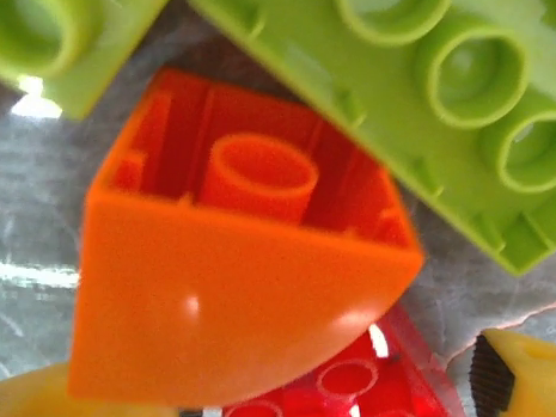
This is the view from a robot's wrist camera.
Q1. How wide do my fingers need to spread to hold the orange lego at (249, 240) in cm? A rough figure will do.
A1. It's about 3 cm across.

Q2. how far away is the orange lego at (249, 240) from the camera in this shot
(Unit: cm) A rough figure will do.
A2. I'd estimate 4 cm.

